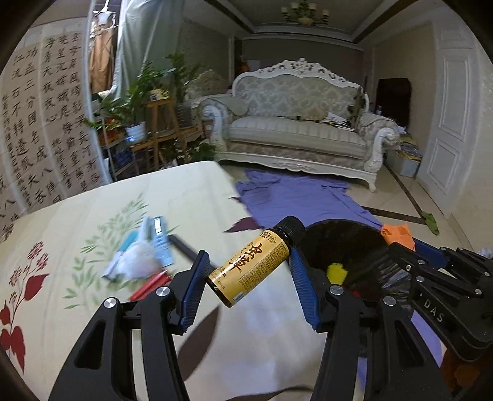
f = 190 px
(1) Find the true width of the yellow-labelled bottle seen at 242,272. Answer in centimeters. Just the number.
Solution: 2.2
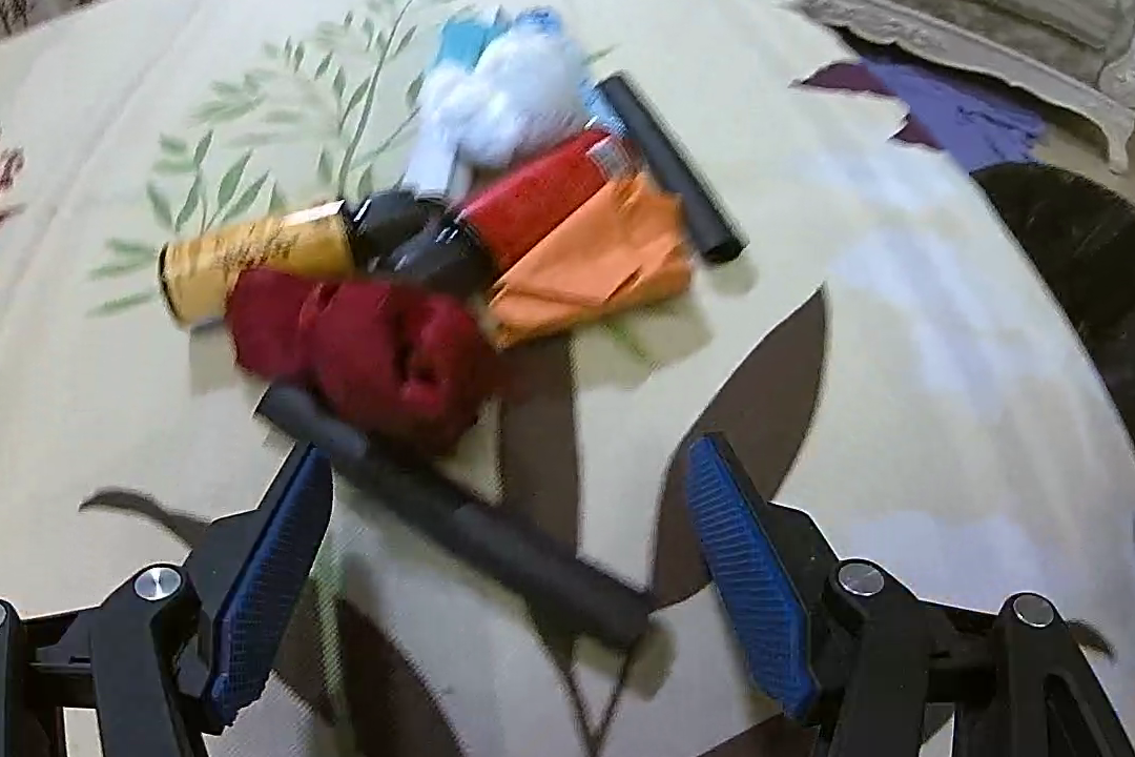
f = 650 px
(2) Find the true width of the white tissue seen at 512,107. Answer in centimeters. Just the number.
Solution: 4.6
